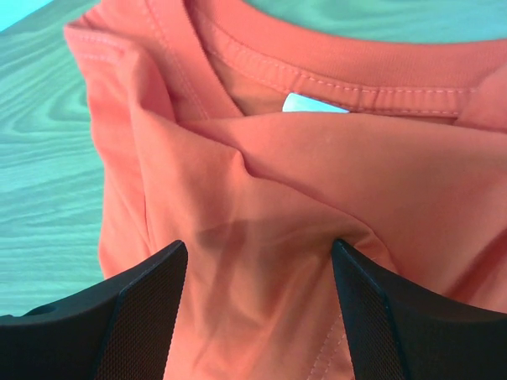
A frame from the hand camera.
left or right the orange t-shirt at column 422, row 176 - Right.
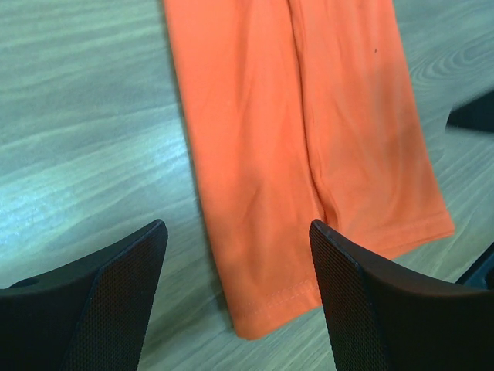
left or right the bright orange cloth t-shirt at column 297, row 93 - Right.
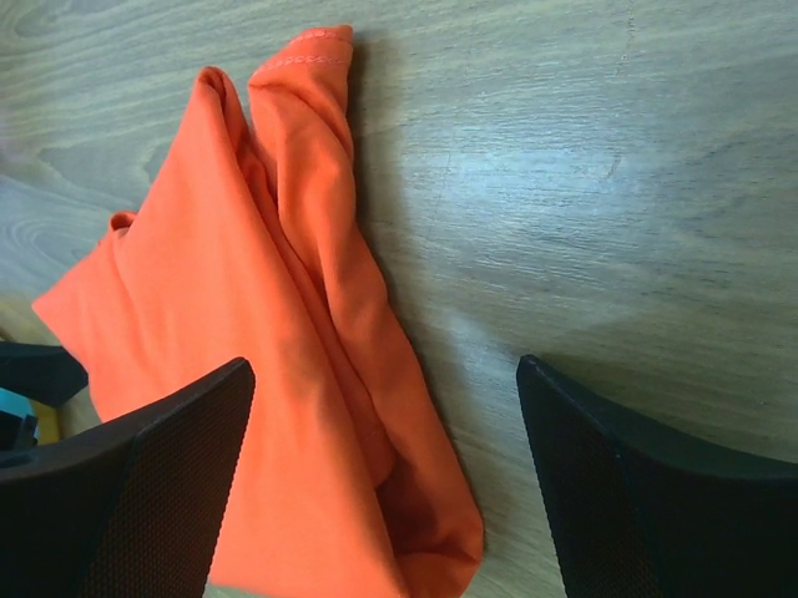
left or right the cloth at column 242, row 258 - Left.
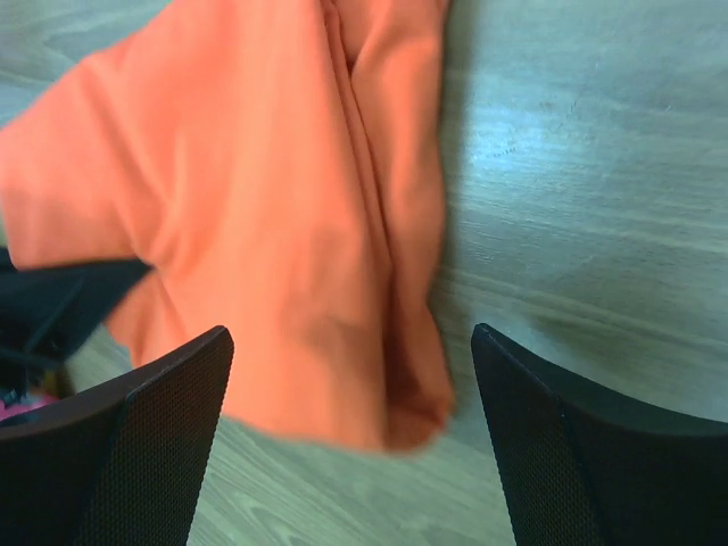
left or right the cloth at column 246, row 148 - Left.
